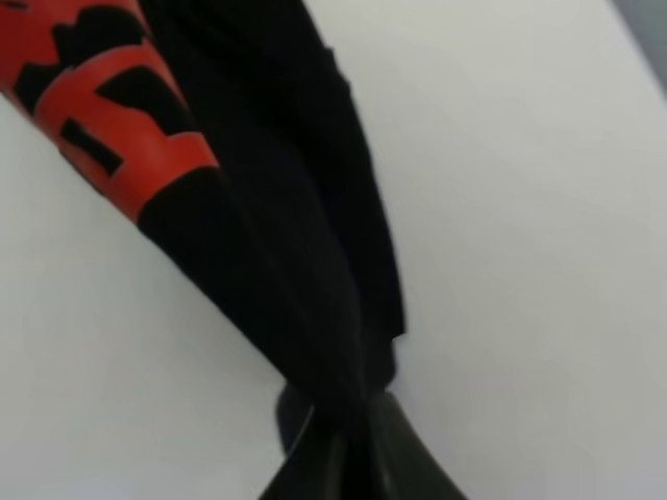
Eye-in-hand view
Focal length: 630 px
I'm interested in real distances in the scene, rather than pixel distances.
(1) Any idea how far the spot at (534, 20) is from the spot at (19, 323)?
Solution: 34.3cm
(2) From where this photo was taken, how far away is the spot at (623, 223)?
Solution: 43.5cm
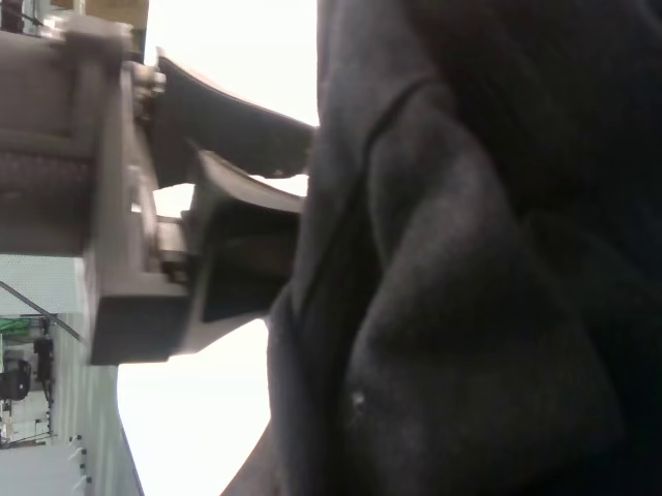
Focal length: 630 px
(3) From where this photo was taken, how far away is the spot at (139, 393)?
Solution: 55.0cm
